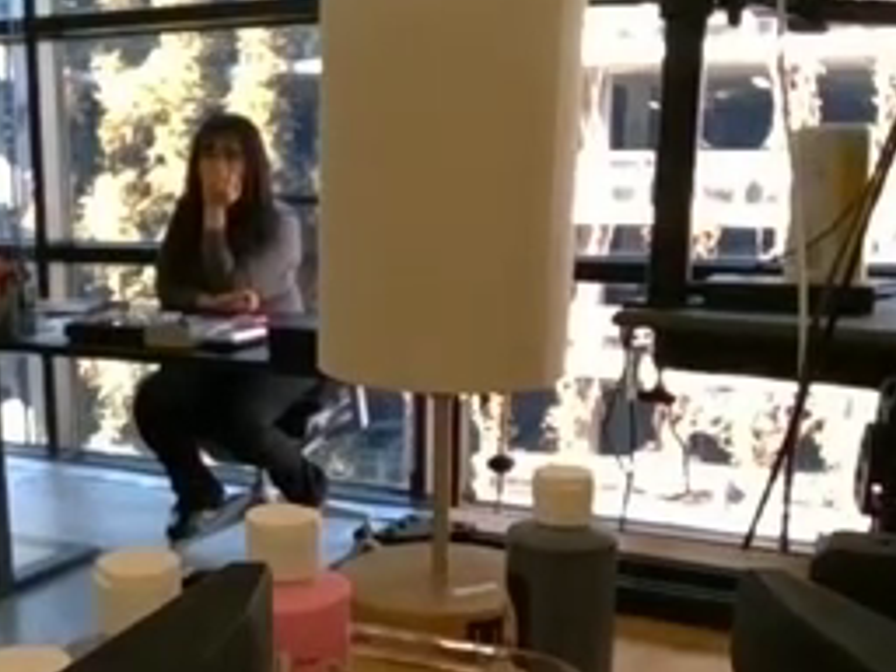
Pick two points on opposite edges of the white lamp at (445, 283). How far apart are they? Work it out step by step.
True span ≈ 14.8 cm
Edges: (319, 281), (567, 285)
Apparent span = √((567 − 319)² + (285 − 281)²) = 248 px
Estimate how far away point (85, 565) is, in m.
3.25
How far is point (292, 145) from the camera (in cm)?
362.2
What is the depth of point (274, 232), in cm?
323.6
